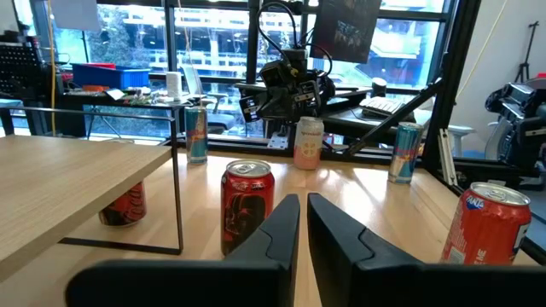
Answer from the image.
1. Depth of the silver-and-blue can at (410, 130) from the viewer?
23.6in
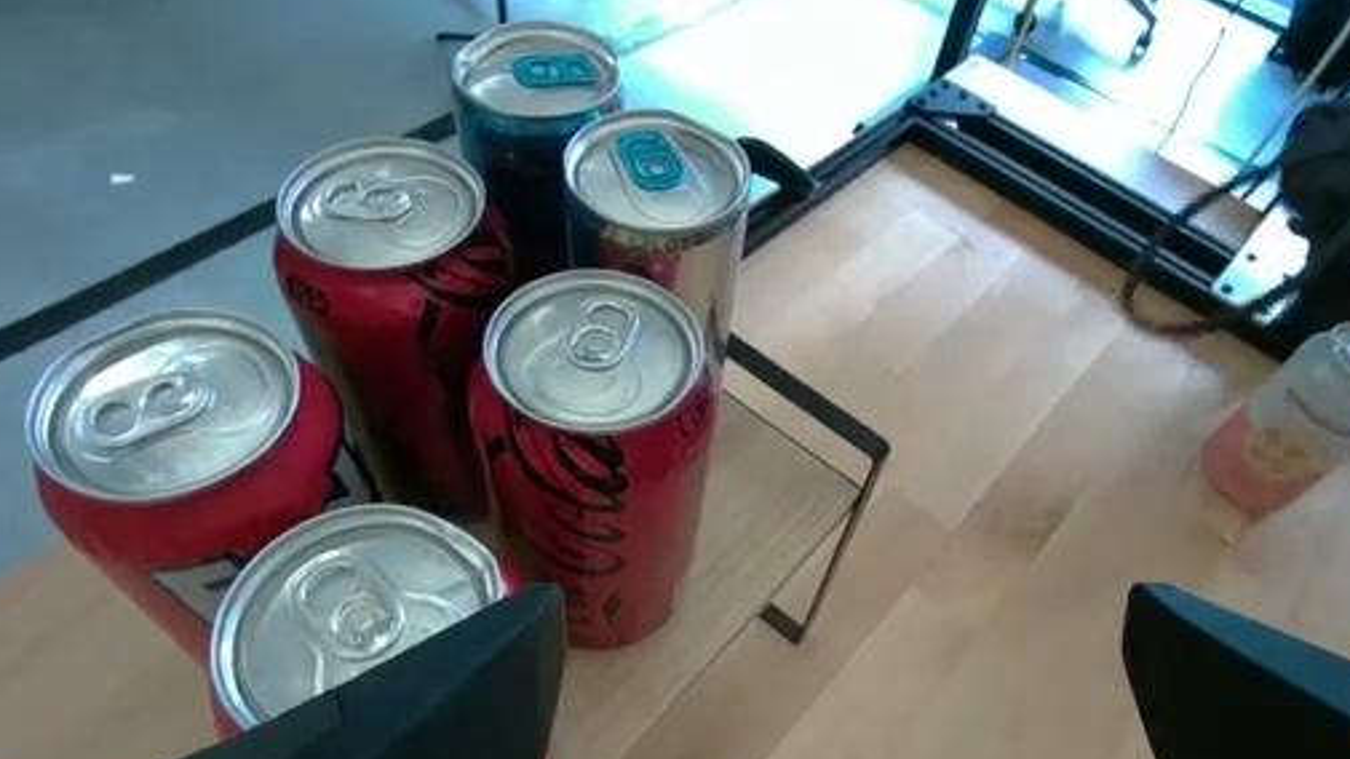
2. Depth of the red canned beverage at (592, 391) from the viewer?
8.3in
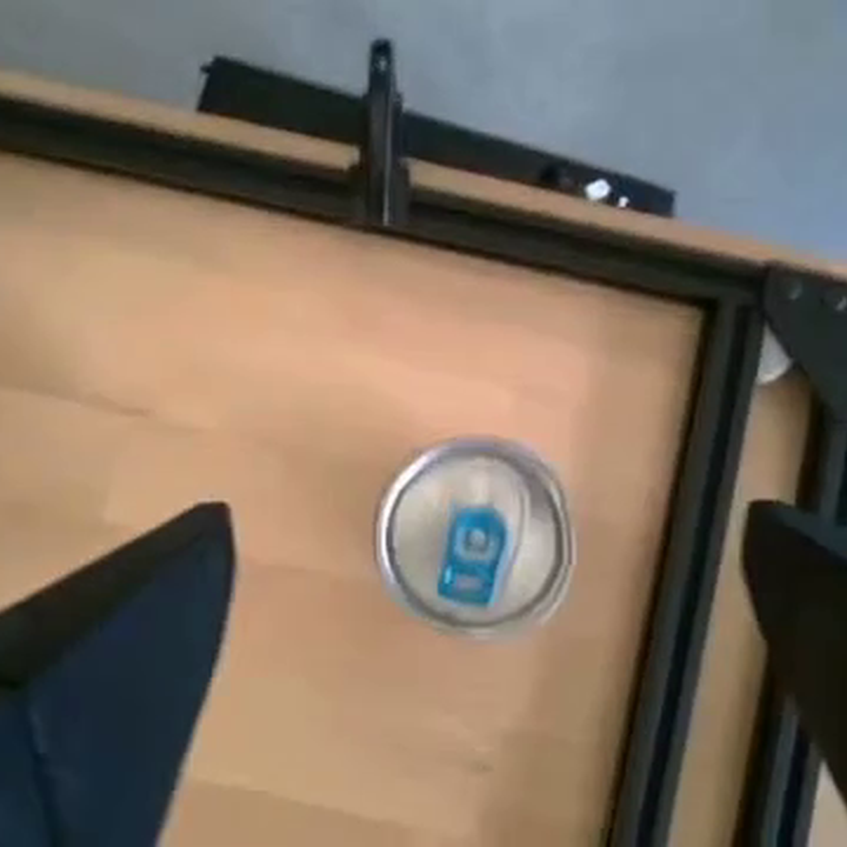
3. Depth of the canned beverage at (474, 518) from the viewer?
12.7in
